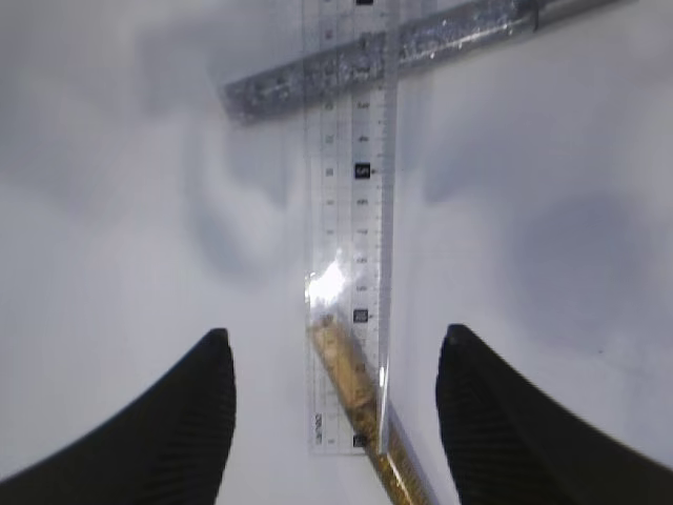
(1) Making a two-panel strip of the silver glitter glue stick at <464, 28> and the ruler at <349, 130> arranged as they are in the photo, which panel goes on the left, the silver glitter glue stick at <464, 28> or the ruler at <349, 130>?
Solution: the ruler
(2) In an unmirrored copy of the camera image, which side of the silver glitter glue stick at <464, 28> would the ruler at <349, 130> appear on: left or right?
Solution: left
